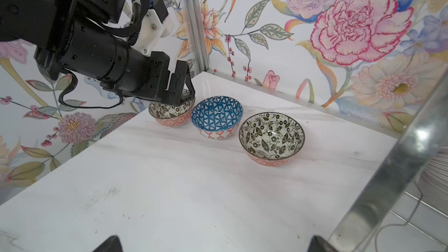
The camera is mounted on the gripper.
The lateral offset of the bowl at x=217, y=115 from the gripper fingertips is 1.6 centimeters to the right.
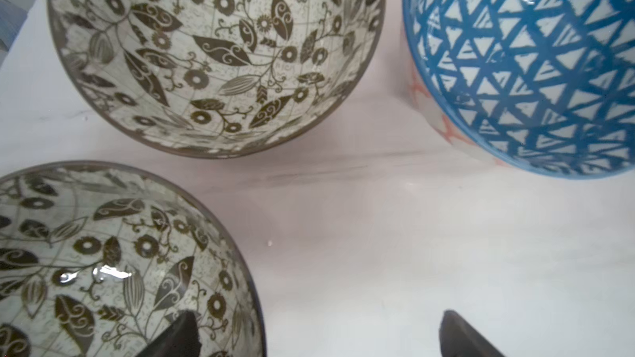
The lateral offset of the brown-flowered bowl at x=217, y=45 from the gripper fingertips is 5.2 centimeters to the left.
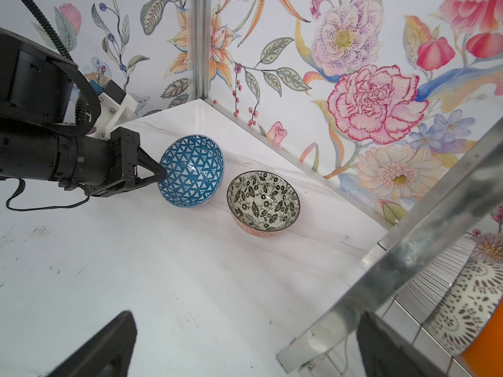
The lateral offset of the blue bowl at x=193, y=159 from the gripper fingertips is 8.3 centimeters to the left.
